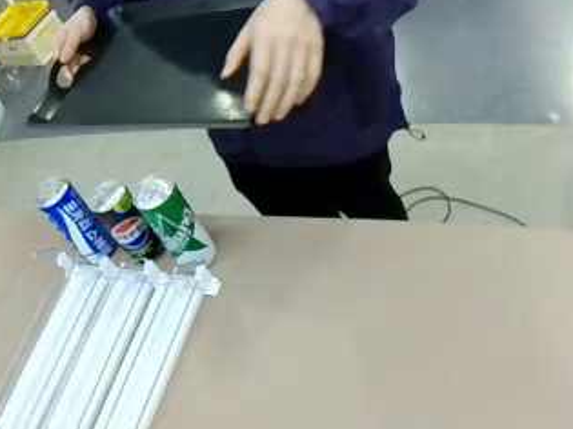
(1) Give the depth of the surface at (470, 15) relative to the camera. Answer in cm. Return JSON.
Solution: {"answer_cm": 241.3}
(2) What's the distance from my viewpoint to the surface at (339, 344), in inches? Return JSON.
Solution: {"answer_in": 27.1}
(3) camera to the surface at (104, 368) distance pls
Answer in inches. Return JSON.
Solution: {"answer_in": 29.6}
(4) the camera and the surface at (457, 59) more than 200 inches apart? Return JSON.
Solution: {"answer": false}
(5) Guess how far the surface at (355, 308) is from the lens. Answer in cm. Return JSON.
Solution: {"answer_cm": 71.0}
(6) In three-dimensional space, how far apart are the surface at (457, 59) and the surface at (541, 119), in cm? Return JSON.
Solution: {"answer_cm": 42.3}
